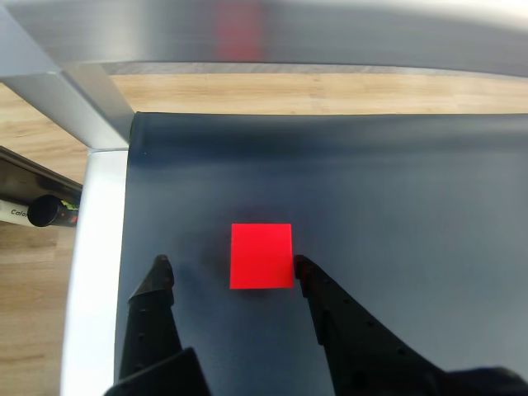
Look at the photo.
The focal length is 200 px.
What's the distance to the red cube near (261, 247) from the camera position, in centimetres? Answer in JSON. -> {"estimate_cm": 10}
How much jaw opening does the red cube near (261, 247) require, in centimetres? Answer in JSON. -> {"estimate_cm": 3}
